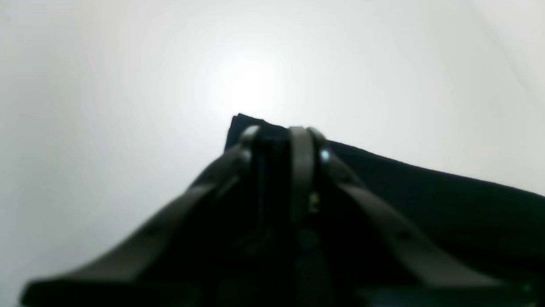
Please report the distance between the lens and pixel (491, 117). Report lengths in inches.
about 7.9 in

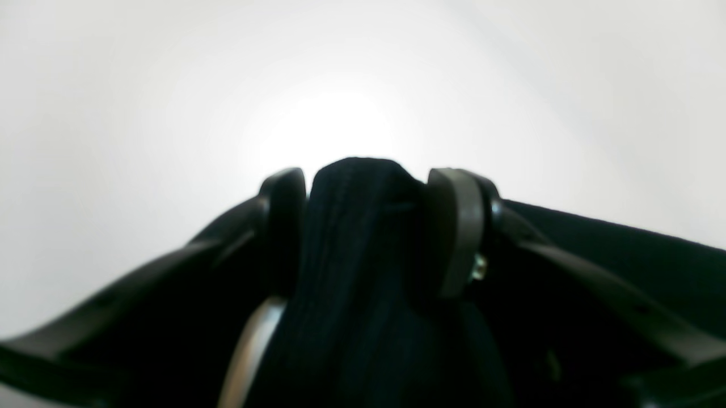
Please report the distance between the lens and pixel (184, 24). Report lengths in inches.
about 5.4 in

